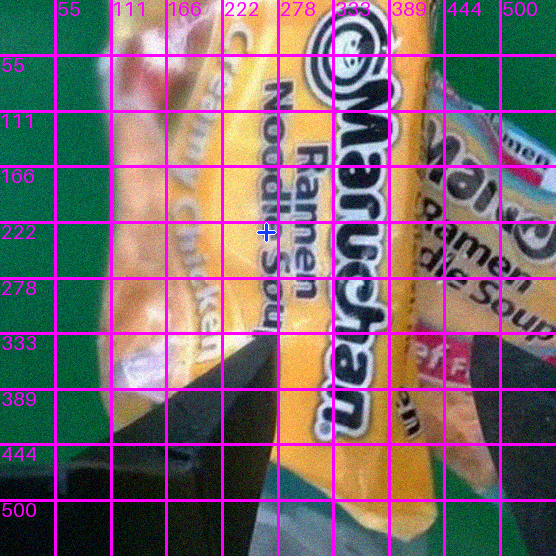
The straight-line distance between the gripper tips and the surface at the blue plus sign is 44mm.
